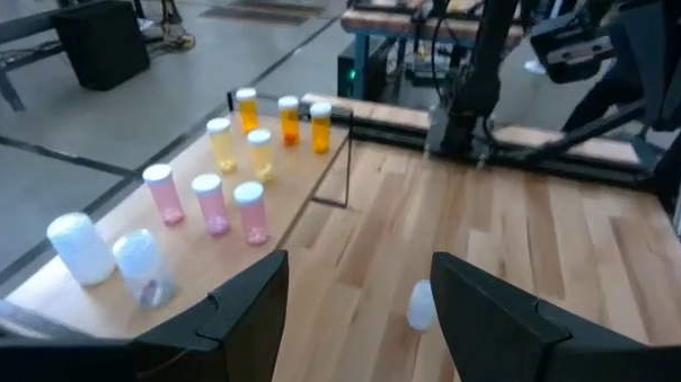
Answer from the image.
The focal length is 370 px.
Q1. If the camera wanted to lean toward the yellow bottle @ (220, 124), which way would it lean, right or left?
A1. left

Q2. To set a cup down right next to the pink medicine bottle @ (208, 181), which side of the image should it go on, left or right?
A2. left

